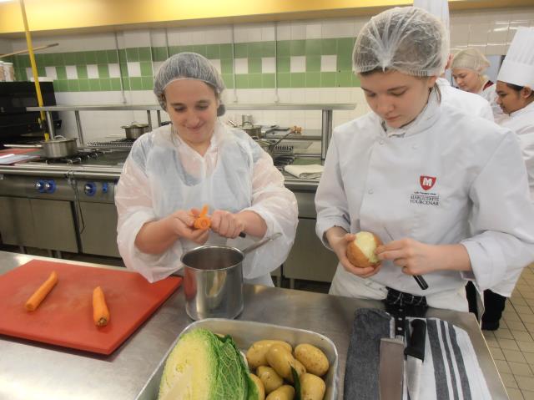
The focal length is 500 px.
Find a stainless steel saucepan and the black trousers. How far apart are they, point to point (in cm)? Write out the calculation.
Stainless steel saucepan: at (215, 280), depth ≈ 117.5 cm
Black trousers: at (489, 306), depth ≈ 249.9 cm
Gap in the image plane ≈ 128.2 cm
Depth gap = 249.9 - 117.5 = 132.4 cm
Distance = √(gap in the image plane² + depth gap²) = √(128.2² + 132.4²) = 184.3 cm
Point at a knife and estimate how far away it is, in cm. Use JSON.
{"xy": [415, 276], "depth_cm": 118.1}
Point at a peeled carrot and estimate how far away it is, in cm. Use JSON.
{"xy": [42, 292], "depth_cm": 135.3}
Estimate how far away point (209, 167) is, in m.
1.573
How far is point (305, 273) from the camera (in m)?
2.796
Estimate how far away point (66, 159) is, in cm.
309.4
